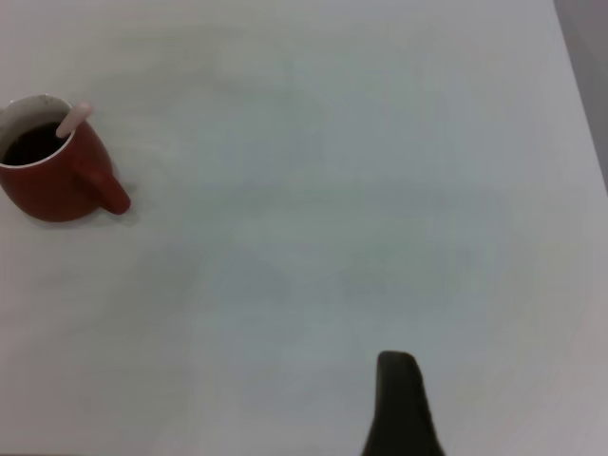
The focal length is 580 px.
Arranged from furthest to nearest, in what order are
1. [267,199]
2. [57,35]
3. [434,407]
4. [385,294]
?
1. [57,35]
2. [267,199]
3. [385,294]
4. [434,407]

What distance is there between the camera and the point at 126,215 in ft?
1.84

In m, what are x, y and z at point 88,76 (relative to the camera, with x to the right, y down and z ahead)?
(-0.235, -0.175, 0.651)

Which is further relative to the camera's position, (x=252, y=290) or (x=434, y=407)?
(x=252, y=290)

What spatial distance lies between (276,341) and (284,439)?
0.08 metres

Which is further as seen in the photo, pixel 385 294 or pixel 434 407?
pixel 385 294

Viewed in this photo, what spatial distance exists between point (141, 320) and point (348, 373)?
18.5 cm

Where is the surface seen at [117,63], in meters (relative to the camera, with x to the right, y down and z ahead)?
(-0.206, -0.193, 0.662)

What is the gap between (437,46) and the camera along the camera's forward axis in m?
0.68

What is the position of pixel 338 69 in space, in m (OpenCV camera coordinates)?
(0.045, -0.185, 0.657)

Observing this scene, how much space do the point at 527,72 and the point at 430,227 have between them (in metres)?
0.24

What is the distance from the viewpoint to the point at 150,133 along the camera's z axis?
2.005 ft

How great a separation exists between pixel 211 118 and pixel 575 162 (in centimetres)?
37.9

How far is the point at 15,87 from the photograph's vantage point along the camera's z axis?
2.107 feet

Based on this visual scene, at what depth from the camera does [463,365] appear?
0.49m

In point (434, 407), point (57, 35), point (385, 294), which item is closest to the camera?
point (434, 407)

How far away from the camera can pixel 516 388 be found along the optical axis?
478mm

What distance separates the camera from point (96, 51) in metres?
0.67

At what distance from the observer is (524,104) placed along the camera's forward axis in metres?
0.63

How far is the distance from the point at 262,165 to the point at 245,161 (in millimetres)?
19

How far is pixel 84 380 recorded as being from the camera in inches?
18.95

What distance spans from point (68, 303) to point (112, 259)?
0.05 metres

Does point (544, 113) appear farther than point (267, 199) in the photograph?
Yes
